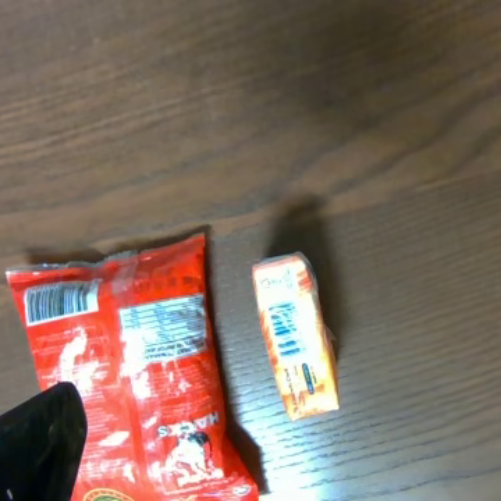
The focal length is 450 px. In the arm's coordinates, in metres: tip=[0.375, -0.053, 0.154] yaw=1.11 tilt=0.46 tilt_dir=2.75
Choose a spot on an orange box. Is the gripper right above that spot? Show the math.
Orange box: pixel (292, 326)
Where the gripper would land: (308, 332)
Error right in the picture ≈ -0.007 m
Error up in the picture ≈ 0.002 m
Picture right, in the arm's axes = (cos(yaw), sin(yaw)) = (cos(1.11), sin(1.11)) = (0.445, 0.896)
Picture up, in the arm's axes = (-sin(yaw), cos(yaw)) = (-0.896, 0.445)
Move = error right × picture right + error up × picture up = -0.007 × (0.445, 0.896) + 0.002 × (-0.896, 0.445) = (-0.005, -0.005) m
Goal = tip + move = (0.375, -0.053) + (-0.005, -0.005) = (0.370, -0.058) m
Distance to move = √((-0.005)² + (-0.005)²) = 0.007 m
Lined up (within 0.02 m)? 0.007 < 0.02, so yes
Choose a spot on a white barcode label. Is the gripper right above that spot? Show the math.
White barcode label: pixel (63, 299)
Where the gripper would land: (308, 332)
Error right in the picture ≈ -0.129 m
Error up in the picture ≈ 0.012 m
Picture right, in the arm's axes = (cos(yaw), sin(yaw)) = (cos(1.11), sin(1.11)) = (0.445, 0.896)
Picture up, in the arm's axes = (-sin(yaw), cos(yaw)) = (-0.896, 0.445)
Move = error right × picture right + error up × picture up = -0.129 × (0.445, 0.896) + 0.012 × (-0.896, 0.445) = (-0.068, -0.110) m
Goal = tip + move = (0.375, -0.053) + (-0.068, -0.110) = (0.307, -0.163) m
Distance to move = √((-0.068)² + (-0.110)²) = 0.129 m
Lined up (within 0.02 m)? 0.129 ≥ 0.02, so no
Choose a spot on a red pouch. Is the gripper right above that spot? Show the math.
Red pouch: pixel (113, 313)
Where the gripper would land: (308, 332)
Error right in the picture ≈ -0.101 m
Error up in the picture ≈ 0.005 m
Picture right, in the arm's axes = (cos(yaw), sin(yaw)) = (cos(1.11), sin(1.11)) = (0.445, 0.896)
Picture up, in the arm's axes = (-sin(yaw), cos(yaw)) = (-0.896, 0.445)
Move = error right × picture right + error up × picture up = -0.101 × (0.445, 0.896) + 0.005 × (-0.896, 0.445) = (-0.049, -0.088) m
Goal = tip + move = (0.375, -0.053) + (-0.049, -0.088) = (0.326, -0.141) m
Distance to move = √((-0.049)² + (-0.088)²) = 0.101 m
Lined up (within 0.02 m)? 0.101 ≥ 0.02, so no
